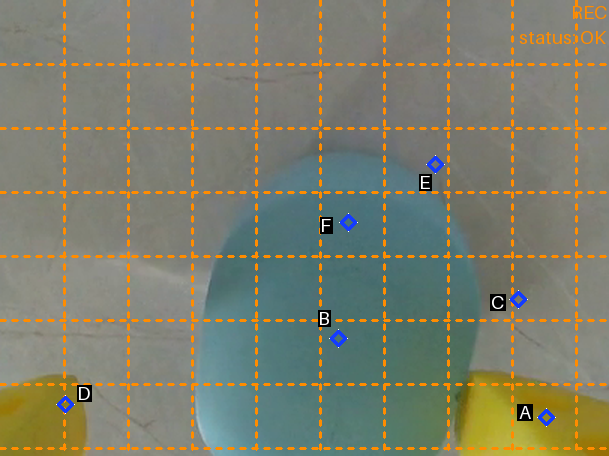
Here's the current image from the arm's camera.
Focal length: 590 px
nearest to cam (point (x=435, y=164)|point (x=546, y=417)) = point (x=546, y=417)
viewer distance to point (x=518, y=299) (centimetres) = 11
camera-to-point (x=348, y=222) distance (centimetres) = 8
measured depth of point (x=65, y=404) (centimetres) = 9
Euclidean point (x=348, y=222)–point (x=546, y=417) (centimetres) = 3
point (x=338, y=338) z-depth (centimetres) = 9
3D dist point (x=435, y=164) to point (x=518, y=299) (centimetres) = 3
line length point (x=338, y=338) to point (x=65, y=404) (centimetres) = 4
